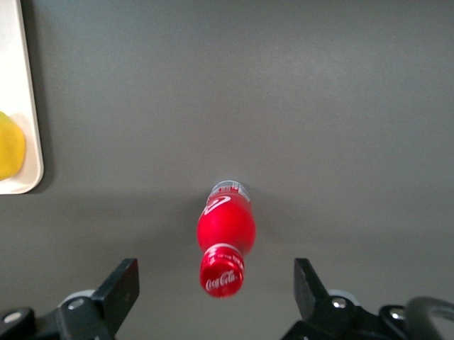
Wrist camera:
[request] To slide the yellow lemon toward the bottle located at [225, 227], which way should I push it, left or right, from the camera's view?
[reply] Right.
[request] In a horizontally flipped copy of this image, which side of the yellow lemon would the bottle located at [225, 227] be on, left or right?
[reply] Left.
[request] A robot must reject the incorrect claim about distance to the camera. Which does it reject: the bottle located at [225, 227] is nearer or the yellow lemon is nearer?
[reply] The yellow lemon is nearer.
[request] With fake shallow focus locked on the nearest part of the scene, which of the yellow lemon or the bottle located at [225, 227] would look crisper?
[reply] The bottle.
